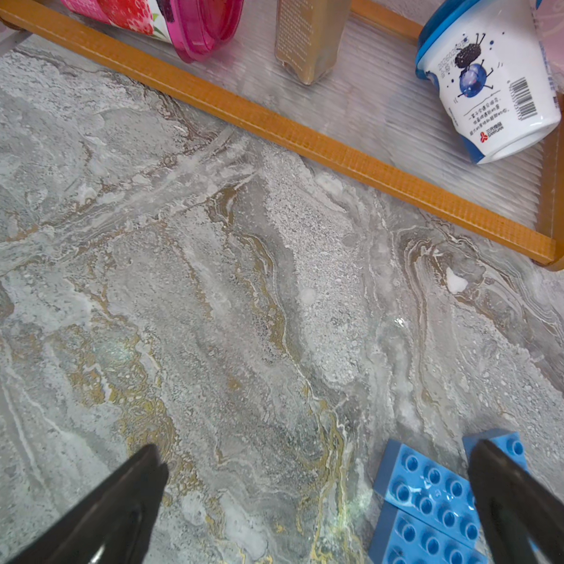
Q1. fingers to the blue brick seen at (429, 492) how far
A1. Around 14.0 centimeters, I'd say.

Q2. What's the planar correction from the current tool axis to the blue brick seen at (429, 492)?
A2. Move the gripper 6.8 centimeters right and 10.9 centimeters down.

